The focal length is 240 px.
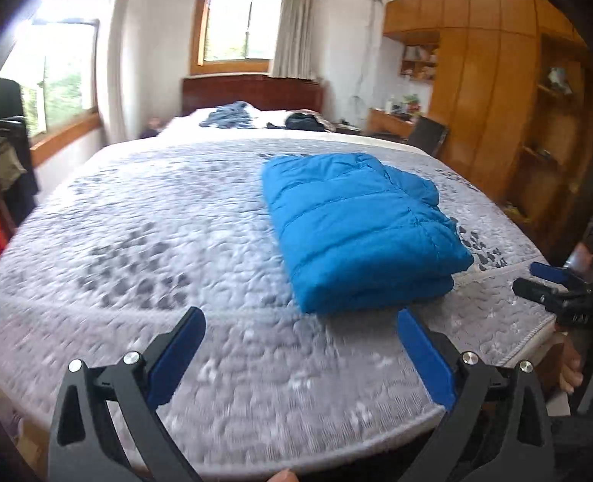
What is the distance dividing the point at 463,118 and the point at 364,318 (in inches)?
82.07

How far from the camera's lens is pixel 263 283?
0.897 feet

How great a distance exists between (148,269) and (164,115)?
3.173m

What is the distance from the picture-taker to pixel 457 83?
132.6cm

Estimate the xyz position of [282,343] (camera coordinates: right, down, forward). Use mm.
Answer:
(-14, 102, 218)

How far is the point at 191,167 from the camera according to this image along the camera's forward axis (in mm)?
513

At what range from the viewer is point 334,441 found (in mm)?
143

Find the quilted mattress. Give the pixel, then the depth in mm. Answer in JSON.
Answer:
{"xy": [147, 243], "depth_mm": 300}

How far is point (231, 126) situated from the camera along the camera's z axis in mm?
2096

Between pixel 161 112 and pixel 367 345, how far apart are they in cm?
340.3

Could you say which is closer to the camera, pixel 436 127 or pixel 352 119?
pixel 436 127

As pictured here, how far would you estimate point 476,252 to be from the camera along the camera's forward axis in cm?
37.0

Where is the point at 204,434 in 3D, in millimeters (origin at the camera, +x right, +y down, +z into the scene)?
(-78, 162, 135)

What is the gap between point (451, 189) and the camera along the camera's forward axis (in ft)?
1.976

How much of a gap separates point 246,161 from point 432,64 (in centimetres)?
306.5

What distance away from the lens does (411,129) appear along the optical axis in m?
2.137

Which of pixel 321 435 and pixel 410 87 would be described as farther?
pixel 410 87

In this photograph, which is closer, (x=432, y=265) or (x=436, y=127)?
(x=432, y=265)
